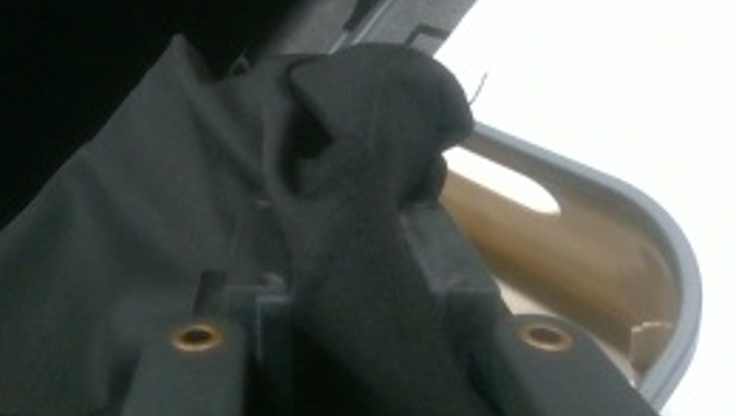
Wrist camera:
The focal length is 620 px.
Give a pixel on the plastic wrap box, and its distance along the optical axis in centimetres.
can't see any plastic wrap box
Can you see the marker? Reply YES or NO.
NO
